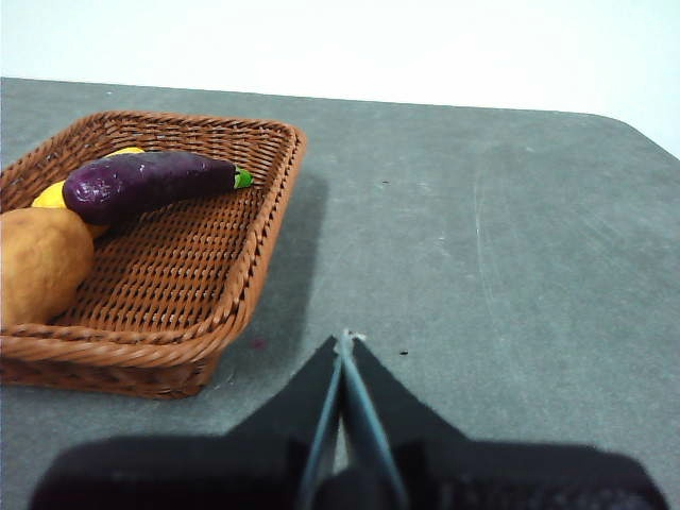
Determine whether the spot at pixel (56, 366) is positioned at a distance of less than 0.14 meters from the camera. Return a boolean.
false
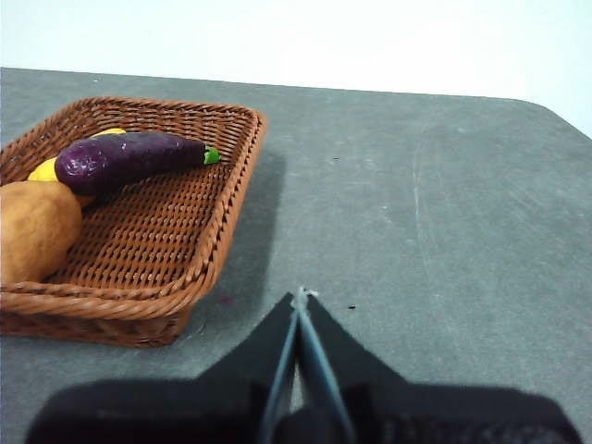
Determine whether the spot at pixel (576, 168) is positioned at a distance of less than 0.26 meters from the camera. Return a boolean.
false
